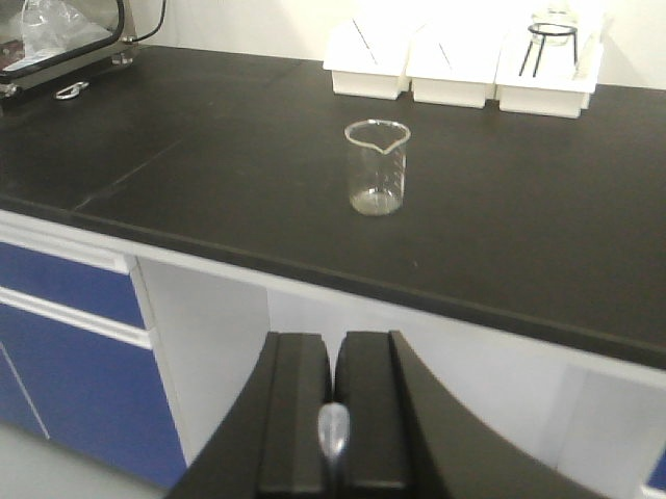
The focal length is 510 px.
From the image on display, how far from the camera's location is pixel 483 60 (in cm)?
90.2

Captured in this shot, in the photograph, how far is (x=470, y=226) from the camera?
0.602 metres

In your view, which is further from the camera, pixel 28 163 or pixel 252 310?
pixel 252 310

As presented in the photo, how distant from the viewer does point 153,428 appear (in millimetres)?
934

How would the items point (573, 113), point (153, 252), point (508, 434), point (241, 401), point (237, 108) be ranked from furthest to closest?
point (508, 434) > point (237, 108) > point (573, 113) > point (153, 252) > point (241, 401)

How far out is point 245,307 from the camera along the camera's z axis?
3.378 ft

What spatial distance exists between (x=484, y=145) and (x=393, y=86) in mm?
243

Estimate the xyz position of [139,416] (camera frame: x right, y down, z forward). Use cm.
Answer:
(-34.7, 32.8, 92.5)

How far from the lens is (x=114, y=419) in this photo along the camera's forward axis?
0.969 m

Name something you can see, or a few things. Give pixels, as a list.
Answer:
- transparent chemical (333, 435)
- clear glass beaker (377, 165)

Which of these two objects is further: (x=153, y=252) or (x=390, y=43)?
(x=390, y=43)

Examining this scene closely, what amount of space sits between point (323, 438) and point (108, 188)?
27.55 inches

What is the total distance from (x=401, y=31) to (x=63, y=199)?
2.385 ft

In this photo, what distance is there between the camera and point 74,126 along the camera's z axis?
0.896 m

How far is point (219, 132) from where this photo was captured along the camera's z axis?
85.9 cm

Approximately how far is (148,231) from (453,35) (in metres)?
0.678

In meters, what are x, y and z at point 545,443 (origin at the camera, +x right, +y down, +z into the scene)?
(0.435, 0.431, 1.061)

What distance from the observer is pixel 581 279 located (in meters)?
0.518
